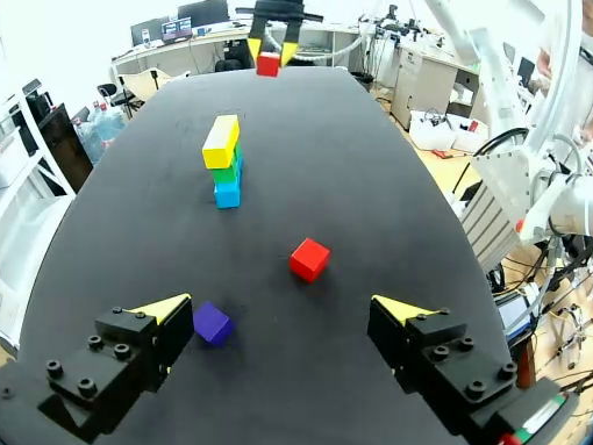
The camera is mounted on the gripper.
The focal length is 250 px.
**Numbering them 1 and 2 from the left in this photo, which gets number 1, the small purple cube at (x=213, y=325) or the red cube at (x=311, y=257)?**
The small purple cube

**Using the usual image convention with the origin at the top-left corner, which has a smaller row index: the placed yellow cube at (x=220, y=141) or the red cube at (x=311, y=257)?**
The placed yellow cube

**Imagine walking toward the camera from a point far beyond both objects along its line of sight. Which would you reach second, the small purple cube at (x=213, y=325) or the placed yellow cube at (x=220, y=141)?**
The small purple cube

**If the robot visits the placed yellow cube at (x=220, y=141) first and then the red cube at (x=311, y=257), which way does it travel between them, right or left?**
Right

